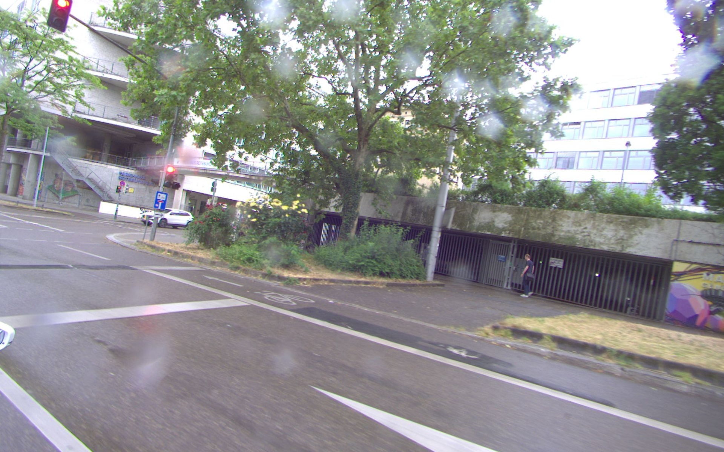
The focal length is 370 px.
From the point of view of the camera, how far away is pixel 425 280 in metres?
15.2

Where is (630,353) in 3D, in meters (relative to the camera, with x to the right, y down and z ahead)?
(4.37, 1.85, 6.10)

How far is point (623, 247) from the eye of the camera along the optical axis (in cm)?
1529

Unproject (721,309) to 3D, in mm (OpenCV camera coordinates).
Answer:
(12737, 2506, 13223)

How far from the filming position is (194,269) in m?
10.5

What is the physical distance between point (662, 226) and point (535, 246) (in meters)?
7.07

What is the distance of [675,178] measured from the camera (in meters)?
9.60

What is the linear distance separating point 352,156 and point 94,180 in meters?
32.2

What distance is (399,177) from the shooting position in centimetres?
2415

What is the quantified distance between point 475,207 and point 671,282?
8.60 m

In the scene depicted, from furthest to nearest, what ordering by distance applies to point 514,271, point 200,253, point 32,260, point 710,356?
point 514,271, point 200,253, point 32,260, point 710,356

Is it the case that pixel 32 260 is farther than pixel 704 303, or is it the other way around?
pixel 704 303

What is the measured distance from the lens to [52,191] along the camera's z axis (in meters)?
38.1

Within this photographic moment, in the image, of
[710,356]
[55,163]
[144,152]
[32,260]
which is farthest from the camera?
[144,152]

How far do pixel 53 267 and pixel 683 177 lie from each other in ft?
48.2

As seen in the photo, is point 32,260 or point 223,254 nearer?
point 32,260

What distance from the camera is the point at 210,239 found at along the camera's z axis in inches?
547

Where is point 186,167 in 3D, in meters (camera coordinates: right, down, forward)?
(-15.37, -5.70, 32.26)

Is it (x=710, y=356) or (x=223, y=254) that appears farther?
(x=223, y=254)

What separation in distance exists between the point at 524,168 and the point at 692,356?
757cm

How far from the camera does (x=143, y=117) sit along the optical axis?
51.9 feet

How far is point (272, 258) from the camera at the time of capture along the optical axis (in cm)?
1139

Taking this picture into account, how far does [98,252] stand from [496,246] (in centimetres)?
1753
